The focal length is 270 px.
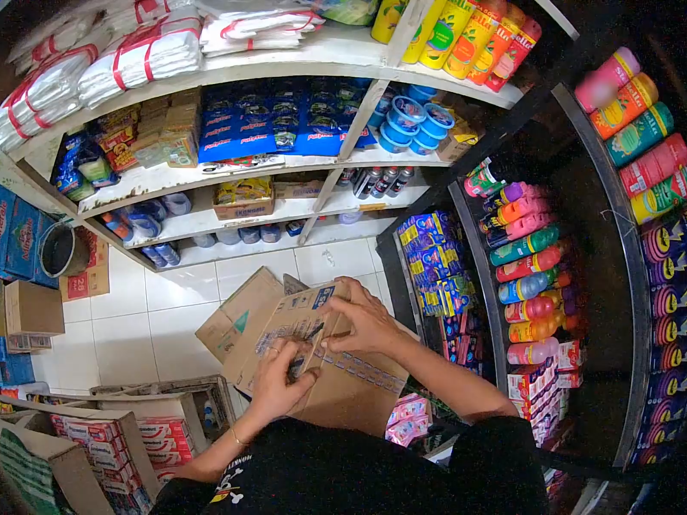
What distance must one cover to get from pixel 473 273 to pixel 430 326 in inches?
12.06

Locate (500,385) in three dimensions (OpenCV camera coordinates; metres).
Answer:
(0.528, 0.405, 0.683)

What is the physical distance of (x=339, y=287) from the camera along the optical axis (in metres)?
0.43

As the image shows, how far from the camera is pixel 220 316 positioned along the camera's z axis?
3.722 feet

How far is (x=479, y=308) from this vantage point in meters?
1.12

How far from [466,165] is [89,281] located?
81.06 inches

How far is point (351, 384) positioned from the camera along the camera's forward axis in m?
0.41

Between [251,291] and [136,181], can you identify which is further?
[251,291]

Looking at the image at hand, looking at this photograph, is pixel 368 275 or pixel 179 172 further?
pixel 368 275

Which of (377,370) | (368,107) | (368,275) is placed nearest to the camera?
(377,370)

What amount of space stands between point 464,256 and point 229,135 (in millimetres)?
1002

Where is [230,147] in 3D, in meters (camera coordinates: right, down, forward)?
(-0.275, -0.278, 0.577)

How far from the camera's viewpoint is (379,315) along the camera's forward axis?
1.258 ft

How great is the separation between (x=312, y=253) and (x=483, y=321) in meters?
0.93

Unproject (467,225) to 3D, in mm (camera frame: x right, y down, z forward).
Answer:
(409, -103, 796)

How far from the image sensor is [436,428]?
1.11 meters

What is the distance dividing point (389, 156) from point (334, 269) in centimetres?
76.8

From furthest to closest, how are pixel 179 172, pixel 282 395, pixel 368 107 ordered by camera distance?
pixel 179 172 > pixel 368 107 > pixel 282 395

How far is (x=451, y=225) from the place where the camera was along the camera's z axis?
1.14 metres

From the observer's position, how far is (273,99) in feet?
2.03

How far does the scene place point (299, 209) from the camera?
964 millimetres

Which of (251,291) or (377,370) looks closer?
(377,370)

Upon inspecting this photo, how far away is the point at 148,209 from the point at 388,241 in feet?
3.76
